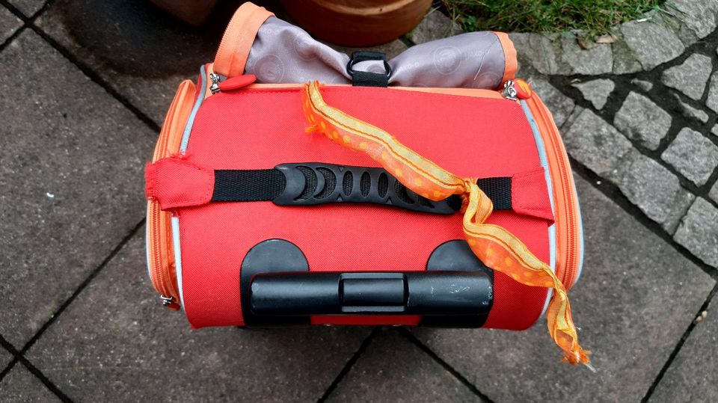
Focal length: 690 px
<question>Is the black strap buckle more remote from the camera than the paving stone near (654, 190)? Answer yes or no.</question>
<answer>No.</answer>
<question>Give me the depth of the orange polka dot ribbon near (473, 208). No need to be exact. Spell it out.</question>
<answer>Forty-nine centimetres.</answer>
<question>How far is the black strap buckle near (368, 75) away from the orange polka dot ribbon near (473, 208)? No need to be exact. Spell it out.</question>
<answer>Fifteen centimetres.</answer>
<question>Tell me how far into the scene the point at (243, 342) sits, measured from the camera. No need to be exact. Spell it out.</question>
<answer>Seventy-two centimetres.</answer>
<question>How far away does the black webbing strap near (339, 188) sit from the point where this was shot? No need to be exact. Spell it out.</question>
<answer>Fifty-one centimetres.</answer>
<question>Give me the range from the camera to the point at (658, 210). No need to be exact. Spell it out.</question>
<answer>Seventy-nine centimetres.</answer>
<question>I want to know how far the point at (32, 266) is from the camera. No need to be exact. Spell it out.</question>
<answer>Seventy-one centimetres.</answer>
<question>i need the depth for the point at (124, 301)
No need to be exact. Spell it out.</question>
<answer>Seventy-two centimetres.</answer>
